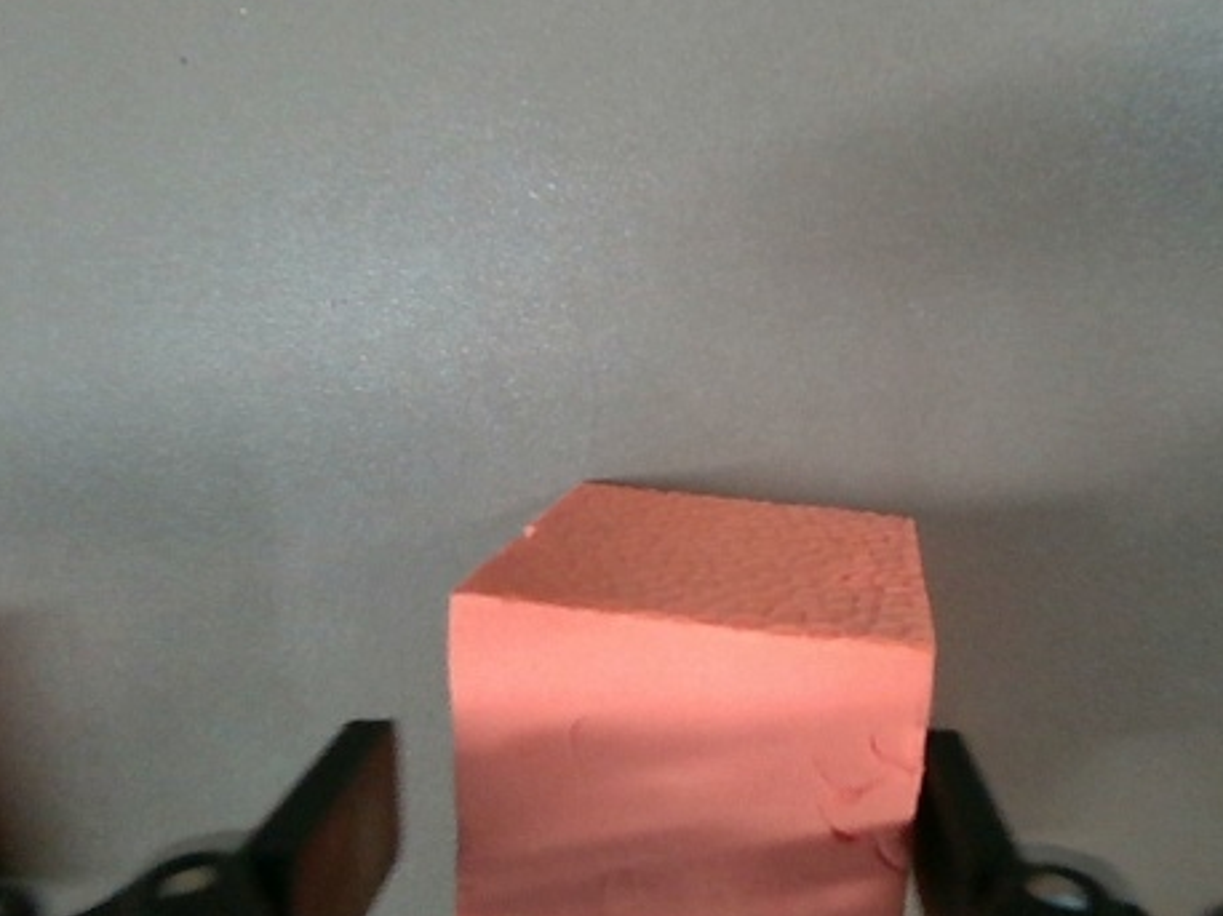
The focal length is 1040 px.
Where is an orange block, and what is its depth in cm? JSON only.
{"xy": [690, 674], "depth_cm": 12.6}
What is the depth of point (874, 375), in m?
0.176
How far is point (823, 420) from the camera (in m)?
0.179
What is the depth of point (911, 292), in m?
0.173
